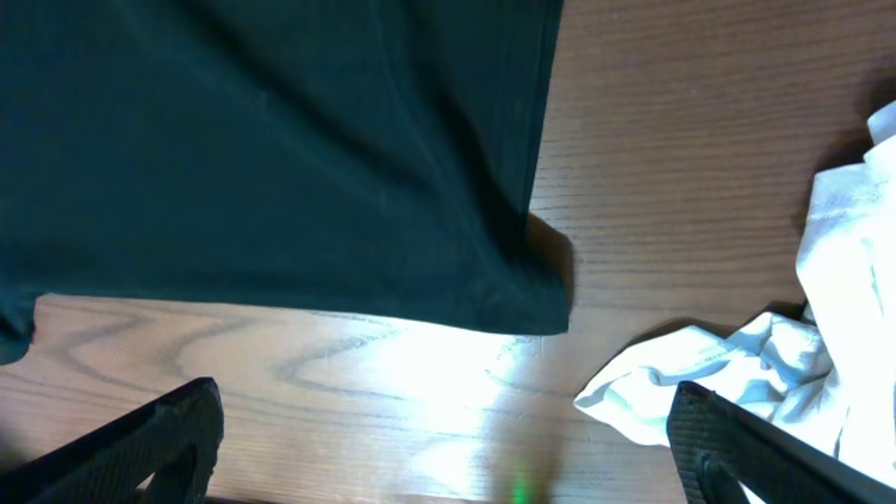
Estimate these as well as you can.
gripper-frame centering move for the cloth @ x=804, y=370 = Right: 18.1 centimetres; down: 7.8 centimetres.
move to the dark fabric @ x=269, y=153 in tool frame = Left: 9.5 centimetres; up: 1.7 centimetres; forward: 17.2 centimetres.
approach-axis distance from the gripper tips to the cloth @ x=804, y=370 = 11.1 centimetres.
